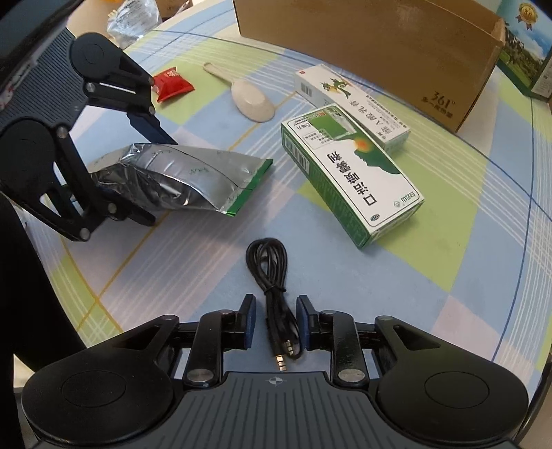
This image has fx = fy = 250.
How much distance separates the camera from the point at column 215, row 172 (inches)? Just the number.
6.4
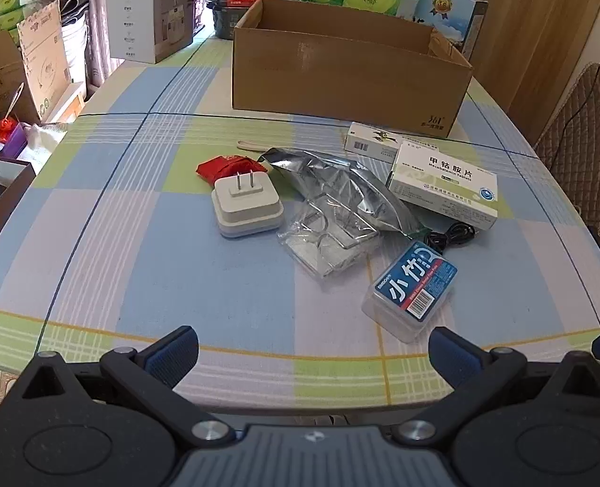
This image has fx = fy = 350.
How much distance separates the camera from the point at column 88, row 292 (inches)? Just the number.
10.7
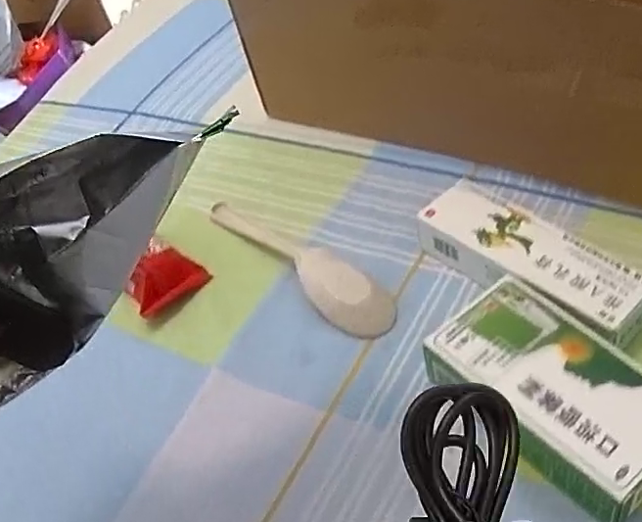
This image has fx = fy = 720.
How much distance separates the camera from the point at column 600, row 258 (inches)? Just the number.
13.2
